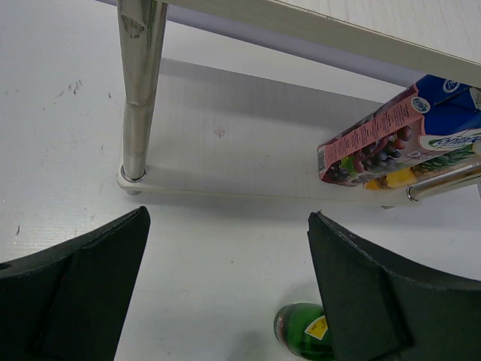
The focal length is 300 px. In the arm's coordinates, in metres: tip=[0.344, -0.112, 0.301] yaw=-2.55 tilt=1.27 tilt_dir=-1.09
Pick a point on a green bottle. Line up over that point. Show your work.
Green bottle: at (301, 330)
Where the gripper would land: (161, 265)
Gap right in the image ≈ 0.163 m
Gap up in the image ≈ -0.075 m
Image right, in the arm's axes = (cos(yaw), sin(yaw)) = (cos(-2.55), sin(-2.55)) = (-0.830, -0.558)
Image up, in the arm's axes = (-sin(yaw), cos(yaw)) = (0.558, -0.830)
Move = gap right * image right + gap up * image up = 0.163 * (-0.830, -0.558) + (-0.075) * (0.558, -0.830) = (-0.177, -0.029) m
Target = tip + move = (0.344, -0.112) + (-0.177, -0.029) = (0.167, -0.141) m
Length of the move = sqrt((-0.177)^2 + (-0.029)^2) = 0.179 m
Already lined up (within 0.02 m)? 0.179 >= 0.02, so no
